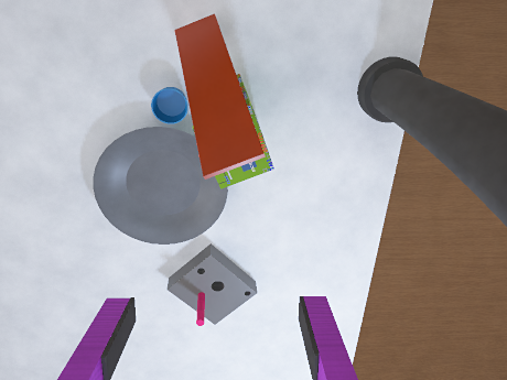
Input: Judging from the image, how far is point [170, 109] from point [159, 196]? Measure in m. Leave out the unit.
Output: 0.137
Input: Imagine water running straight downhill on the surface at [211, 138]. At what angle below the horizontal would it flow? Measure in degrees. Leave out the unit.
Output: 65
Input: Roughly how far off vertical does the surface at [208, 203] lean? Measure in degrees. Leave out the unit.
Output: 62
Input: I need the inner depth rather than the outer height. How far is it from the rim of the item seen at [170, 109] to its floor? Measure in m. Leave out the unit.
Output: 0.022
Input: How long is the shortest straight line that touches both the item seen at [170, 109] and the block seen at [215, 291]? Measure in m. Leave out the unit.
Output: 0.217
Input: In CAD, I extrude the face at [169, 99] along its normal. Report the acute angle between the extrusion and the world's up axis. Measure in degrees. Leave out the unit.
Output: 0
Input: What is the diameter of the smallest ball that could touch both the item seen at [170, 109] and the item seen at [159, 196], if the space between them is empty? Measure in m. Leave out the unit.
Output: 0.006
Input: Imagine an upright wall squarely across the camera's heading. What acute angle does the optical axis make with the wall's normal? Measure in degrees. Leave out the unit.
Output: 62
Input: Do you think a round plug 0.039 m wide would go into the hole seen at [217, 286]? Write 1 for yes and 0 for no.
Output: 0
